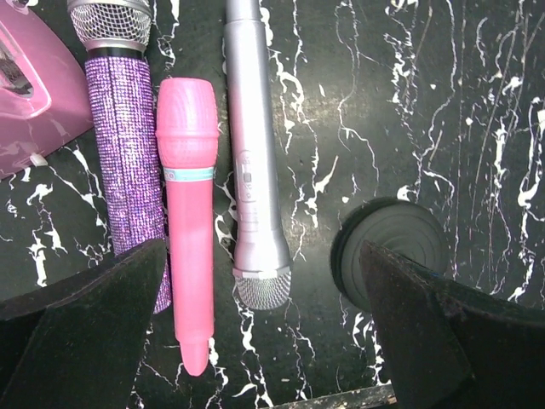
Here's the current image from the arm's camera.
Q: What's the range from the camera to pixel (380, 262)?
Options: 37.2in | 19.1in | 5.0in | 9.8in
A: 5.0in
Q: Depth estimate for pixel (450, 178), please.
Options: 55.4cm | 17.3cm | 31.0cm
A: 31.0cm
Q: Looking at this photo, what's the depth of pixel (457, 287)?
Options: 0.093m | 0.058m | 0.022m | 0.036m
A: 0.093m
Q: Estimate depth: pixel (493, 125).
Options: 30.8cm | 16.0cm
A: 30.8cm
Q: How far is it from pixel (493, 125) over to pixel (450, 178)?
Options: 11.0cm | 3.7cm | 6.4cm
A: 6.4cm
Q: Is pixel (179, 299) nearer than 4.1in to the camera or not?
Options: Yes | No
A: No
